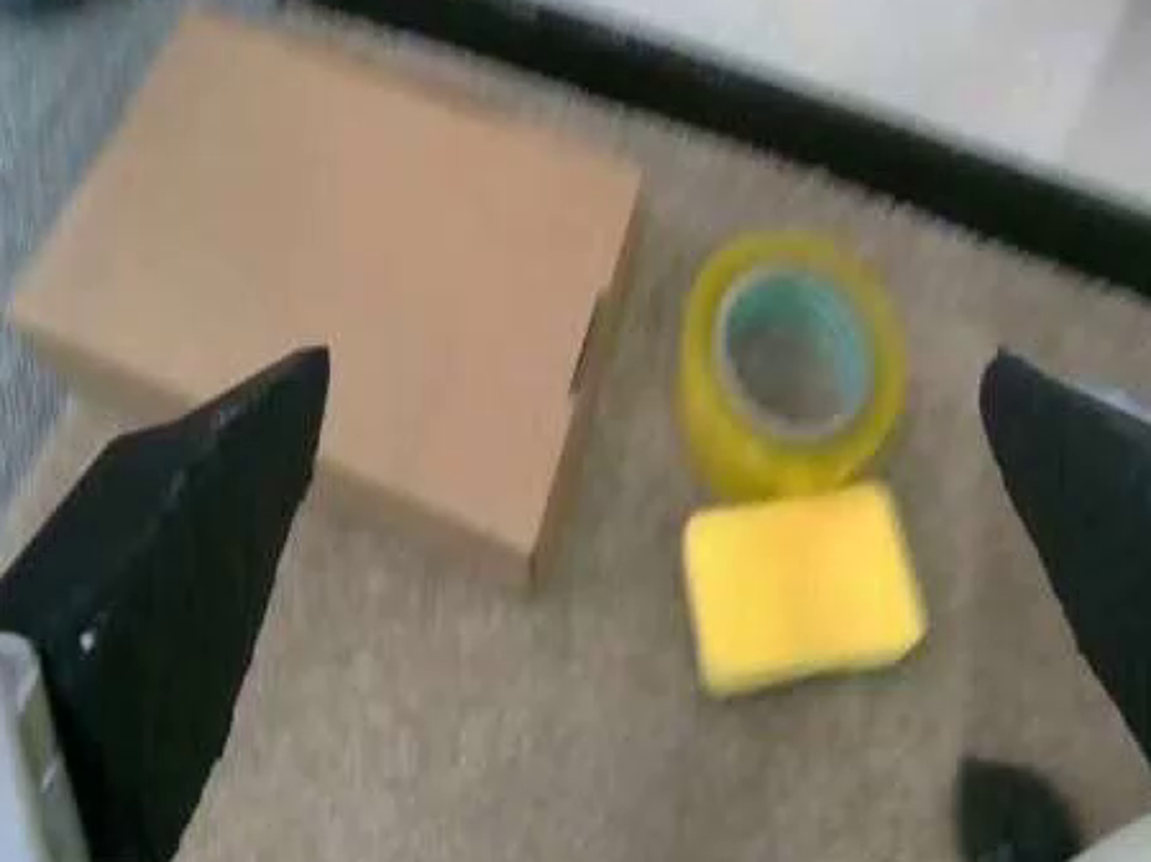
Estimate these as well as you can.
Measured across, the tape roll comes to 12.1cm.
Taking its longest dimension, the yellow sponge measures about 11.5cm.
